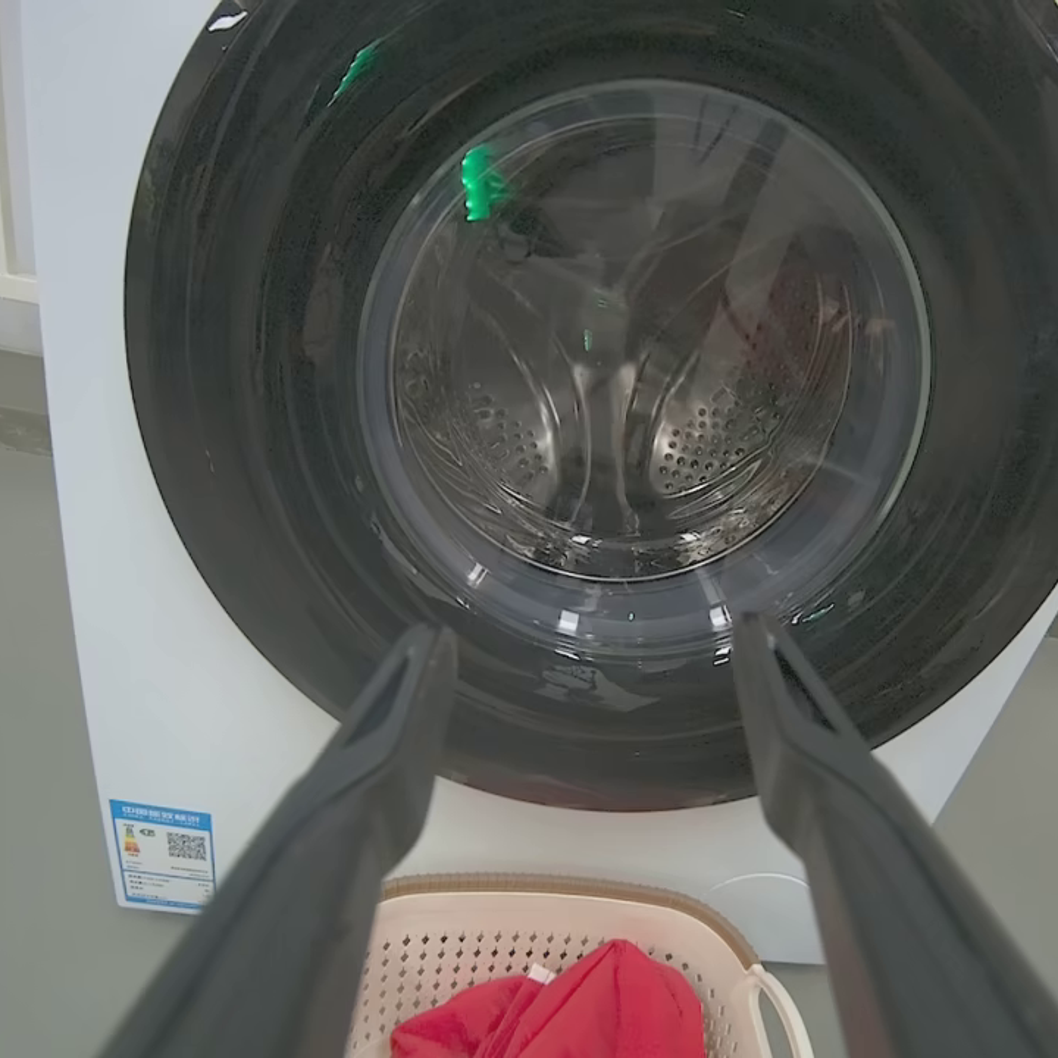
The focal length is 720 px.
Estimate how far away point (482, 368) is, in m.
0.379
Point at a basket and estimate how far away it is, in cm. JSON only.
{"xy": [469, 927], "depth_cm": 45.9}
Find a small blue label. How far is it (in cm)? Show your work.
Pixel: (162, 835)
Edges: (118, 855), (215, 855)
Span in the image = 215 - 118 = 97 px
Real span: about 6.7 cm
Depth = focal length * real span / span in the image = 720 * 6.7 / 97 = 49.7 cm
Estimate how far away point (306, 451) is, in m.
0.345
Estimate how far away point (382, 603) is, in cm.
37.7
